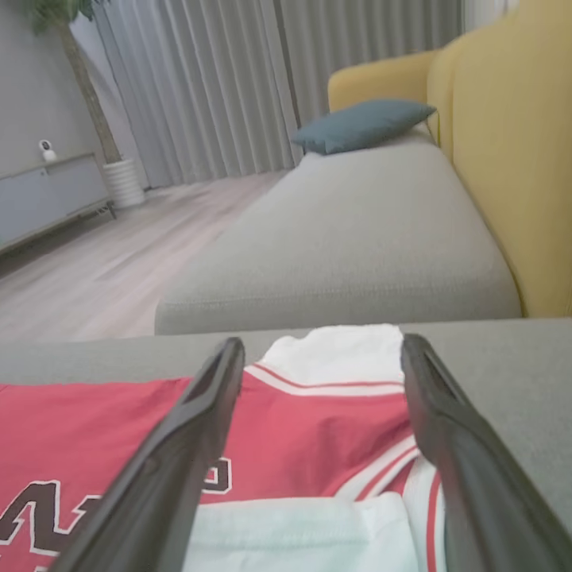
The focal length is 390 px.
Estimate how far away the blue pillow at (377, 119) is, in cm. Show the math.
Physical span ≈ 51.4 cm
Opposite edges: (303, 146), (423, 104)
Apparent span = sqrt((423 - 303)^2 + (146 - 104)^2) = 127 px
Distance from the camera = focal length * physical span / apparent span = 390 * 51.4 / 127 = 157.8 cm
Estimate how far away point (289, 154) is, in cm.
361.5
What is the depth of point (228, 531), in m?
0.186
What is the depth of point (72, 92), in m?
3.084
